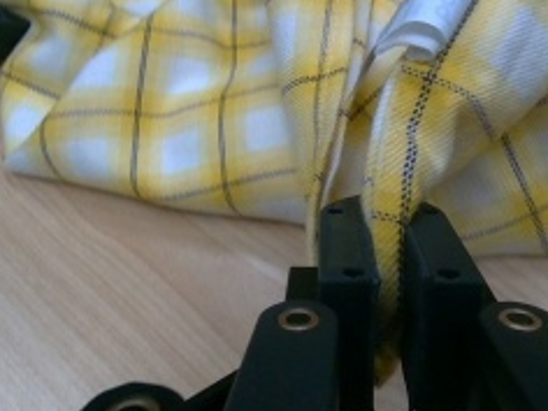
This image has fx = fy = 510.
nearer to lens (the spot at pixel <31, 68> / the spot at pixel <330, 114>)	spot at pixel <330, 114>
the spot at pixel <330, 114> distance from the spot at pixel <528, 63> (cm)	4.2
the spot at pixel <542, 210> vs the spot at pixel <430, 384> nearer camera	spot at pixel <430, 384>
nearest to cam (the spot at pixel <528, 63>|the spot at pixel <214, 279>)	spot at pixel <528, 63>
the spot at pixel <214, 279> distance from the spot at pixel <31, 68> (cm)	10.6
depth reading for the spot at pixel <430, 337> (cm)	7.6
